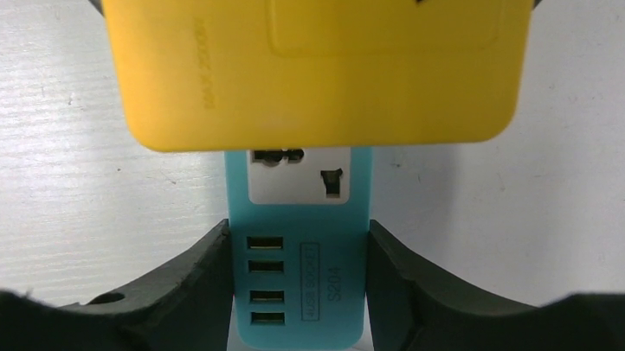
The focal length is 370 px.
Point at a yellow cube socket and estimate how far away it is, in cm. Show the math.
Location: (272, 59)
Endpoints: (115, 61), (522, 61)
Size in the image = 522 - 115 = 407 px
Physical size ≈ 7.6 cm
Distance = focal length · physical size / size in the image = 370 · 7.6 / 407 = 6.9 cm
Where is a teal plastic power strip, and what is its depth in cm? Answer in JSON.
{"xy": [299, 242], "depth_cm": 12.5}
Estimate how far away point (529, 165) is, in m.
0.149
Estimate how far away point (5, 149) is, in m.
0.156
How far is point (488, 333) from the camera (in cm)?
4.8
